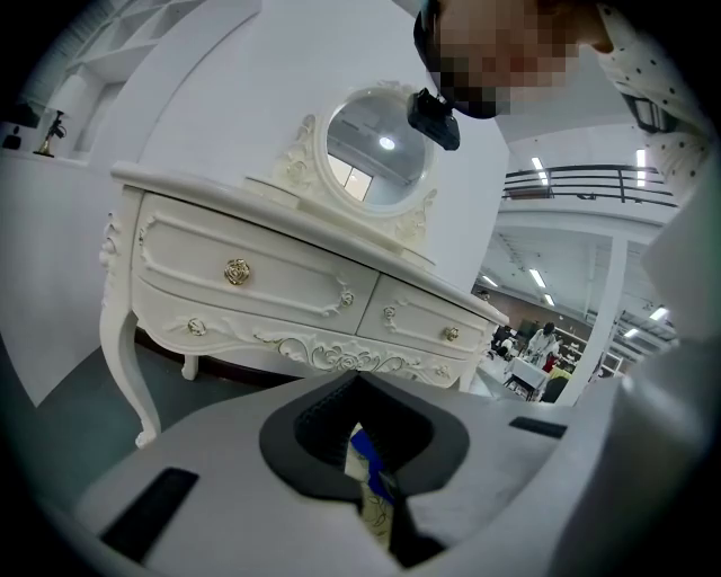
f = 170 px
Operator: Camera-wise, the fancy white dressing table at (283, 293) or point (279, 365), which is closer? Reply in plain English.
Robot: Checking the fancy white dressing table at (283, 293) against point (279, 365), the one with less depth is the fancy white dressing table at (283, 293).
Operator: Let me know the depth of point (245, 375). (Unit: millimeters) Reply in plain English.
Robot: The estimated depth of point (245, 375) from the camera is 662 millimeters.
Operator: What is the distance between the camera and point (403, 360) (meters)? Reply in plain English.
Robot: The range from the camera to point (403, 360) is 0.332 meters.
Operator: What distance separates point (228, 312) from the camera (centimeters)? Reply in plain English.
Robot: The z-distance from the camera to point (228, 312) is 20.1 centimeters.
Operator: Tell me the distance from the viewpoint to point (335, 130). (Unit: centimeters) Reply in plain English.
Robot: The distance between the lens and point (335, 130) is 50.2 centimeters.
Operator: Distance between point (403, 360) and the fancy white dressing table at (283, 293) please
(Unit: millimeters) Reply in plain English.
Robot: A string stretched from point (403, 360) to the fancy white dressing table at (283, 293) would measure 265 millimeters.
